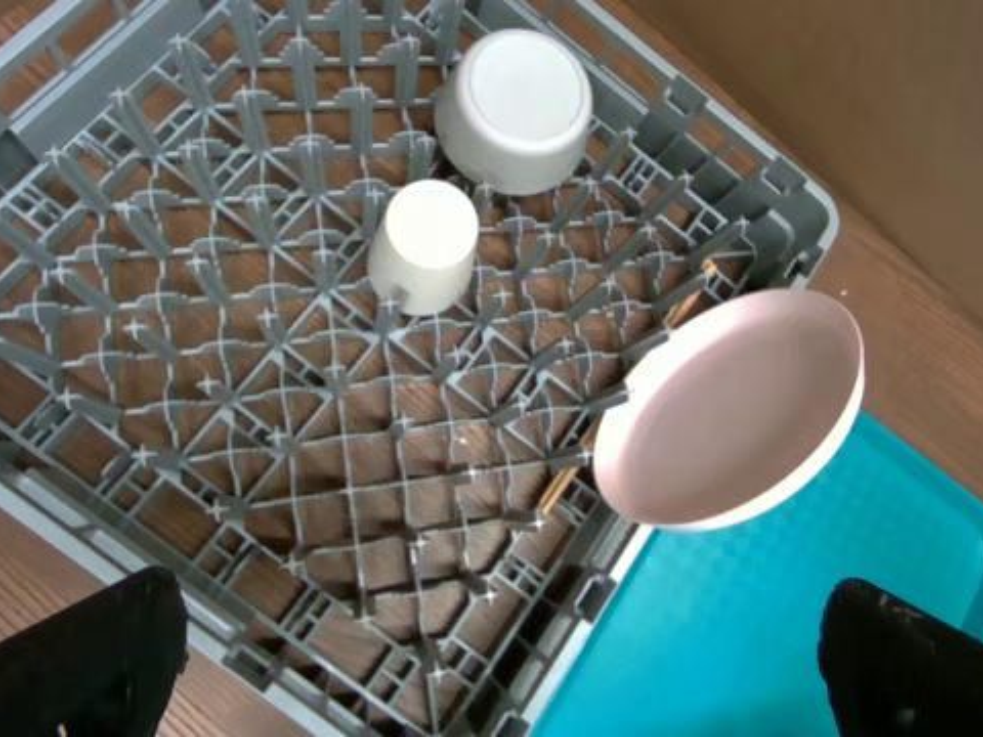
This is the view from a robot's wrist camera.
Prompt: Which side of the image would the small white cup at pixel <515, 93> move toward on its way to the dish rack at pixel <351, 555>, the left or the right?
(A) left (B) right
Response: A

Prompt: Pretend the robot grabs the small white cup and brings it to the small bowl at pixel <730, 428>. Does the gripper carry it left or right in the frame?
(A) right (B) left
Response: A

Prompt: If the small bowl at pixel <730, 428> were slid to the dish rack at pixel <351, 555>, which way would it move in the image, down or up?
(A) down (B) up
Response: A

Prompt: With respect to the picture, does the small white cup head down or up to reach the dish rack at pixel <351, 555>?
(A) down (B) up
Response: A

